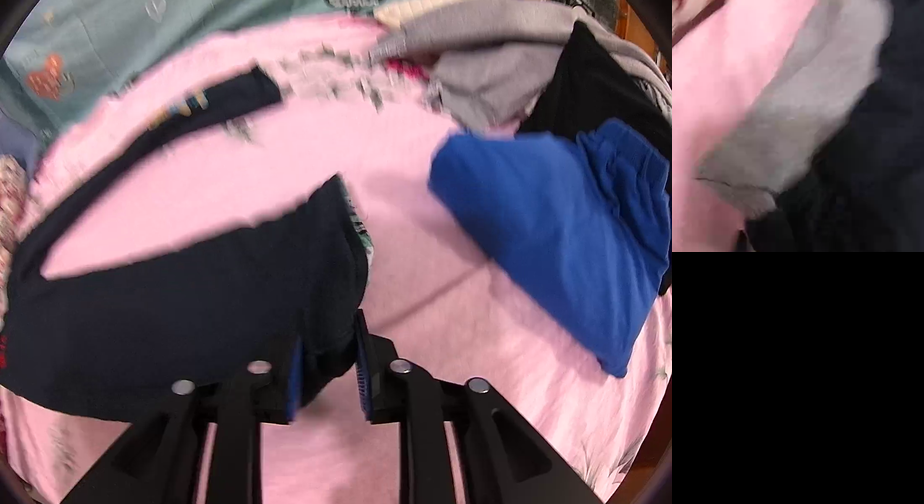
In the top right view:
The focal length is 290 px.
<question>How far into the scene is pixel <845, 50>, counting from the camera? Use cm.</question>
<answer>about 15.9 cm</answer>
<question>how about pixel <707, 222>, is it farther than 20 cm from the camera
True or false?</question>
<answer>false</answer>
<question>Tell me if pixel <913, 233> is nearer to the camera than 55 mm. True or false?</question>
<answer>false</answer>
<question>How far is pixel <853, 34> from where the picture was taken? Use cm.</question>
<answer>about 16.5 cm</answer>
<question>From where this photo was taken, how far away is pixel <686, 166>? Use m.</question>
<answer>about 0.141 m</answer>
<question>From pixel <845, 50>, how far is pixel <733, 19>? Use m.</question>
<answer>about 0.081 m</answer>
